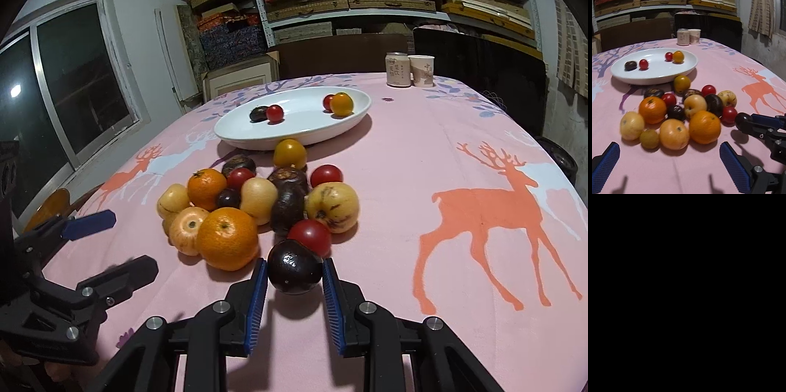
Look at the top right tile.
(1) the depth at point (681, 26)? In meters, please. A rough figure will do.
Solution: 1.25 meters.
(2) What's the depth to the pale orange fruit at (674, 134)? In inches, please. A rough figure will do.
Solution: 6 inches.
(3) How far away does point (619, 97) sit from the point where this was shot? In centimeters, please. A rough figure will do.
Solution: 25 centimeters.
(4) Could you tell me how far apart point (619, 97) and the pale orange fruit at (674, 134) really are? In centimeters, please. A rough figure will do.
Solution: 17 centimeters.
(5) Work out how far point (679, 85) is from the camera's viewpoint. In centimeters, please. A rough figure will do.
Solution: 25 centimeters.
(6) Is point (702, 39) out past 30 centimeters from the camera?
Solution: Yes.
